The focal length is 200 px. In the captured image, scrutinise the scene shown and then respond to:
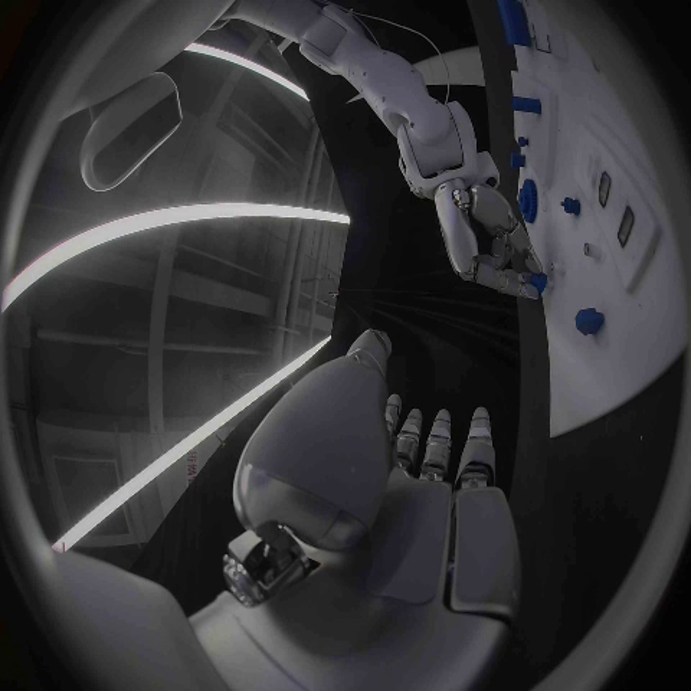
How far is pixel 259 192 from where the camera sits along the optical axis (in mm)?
2373

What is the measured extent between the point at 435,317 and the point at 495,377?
1.367 feet

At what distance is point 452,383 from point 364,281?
0.882 metres

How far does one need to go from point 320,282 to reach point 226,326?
2.002 meters

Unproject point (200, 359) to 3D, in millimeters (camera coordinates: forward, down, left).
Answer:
(1965, 119, 1756)

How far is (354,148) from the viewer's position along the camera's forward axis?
1.231 metres

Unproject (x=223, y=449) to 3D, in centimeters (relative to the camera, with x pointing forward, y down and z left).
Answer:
(78.7, 39.9, 59.5)

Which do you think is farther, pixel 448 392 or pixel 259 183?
pixel 259 183

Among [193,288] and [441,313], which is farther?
[193,288]

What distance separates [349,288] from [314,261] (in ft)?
8.239

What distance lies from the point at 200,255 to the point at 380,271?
1967 mm

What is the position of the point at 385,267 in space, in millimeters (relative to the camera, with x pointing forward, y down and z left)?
(1371, -468, -278)

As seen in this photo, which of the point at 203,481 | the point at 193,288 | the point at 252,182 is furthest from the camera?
the point at 252,182

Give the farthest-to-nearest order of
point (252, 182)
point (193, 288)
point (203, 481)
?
point (252, 182) → point (193, 288) → point (203, 481)

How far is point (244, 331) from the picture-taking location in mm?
2449

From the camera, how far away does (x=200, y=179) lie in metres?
1.504

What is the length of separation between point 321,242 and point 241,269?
5.815 ft

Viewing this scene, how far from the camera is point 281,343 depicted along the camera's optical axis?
2.542m

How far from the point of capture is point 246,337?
98.61 inches

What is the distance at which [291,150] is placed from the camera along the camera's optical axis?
2686 mm

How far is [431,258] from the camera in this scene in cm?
117.5

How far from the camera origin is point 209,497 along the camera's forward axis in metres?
0.634

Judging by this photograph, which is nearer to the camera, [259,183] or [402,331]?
[402,331]
